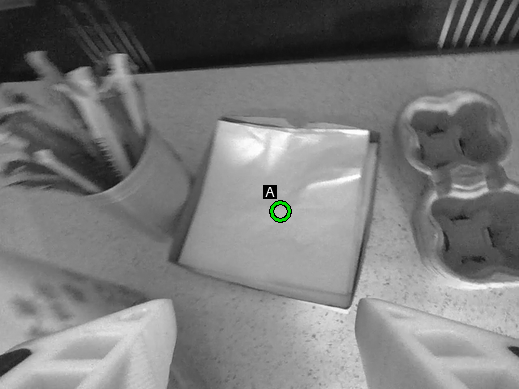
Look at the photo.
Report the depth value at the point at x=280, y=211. 0.390m
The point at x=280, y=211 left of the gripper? no
